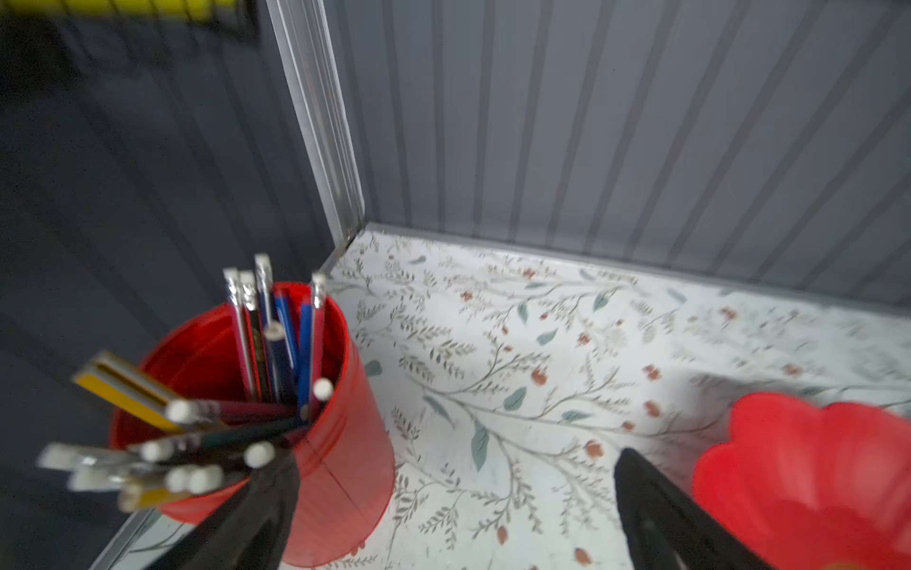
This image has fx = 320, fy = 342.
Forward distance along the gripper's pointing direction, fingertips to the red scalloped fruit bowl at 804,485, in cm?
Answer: 9.3 centimetres
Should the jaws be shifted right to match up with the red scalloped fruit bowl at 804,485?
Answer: yes
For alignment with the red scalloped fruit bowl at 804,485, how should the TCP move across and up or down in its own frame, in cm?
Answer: right 27.6 centimetres; down 15.5 centimetres
